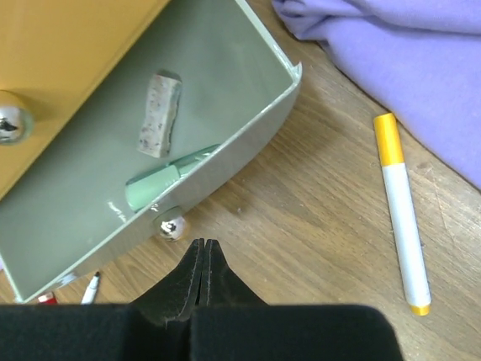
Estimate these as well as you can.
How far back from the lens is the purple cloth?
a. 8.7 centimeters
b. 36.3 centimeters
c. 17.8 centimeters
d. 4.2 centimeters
c
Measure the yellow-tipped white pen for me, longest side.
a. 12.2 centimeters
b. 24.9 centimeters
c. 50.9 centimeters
a
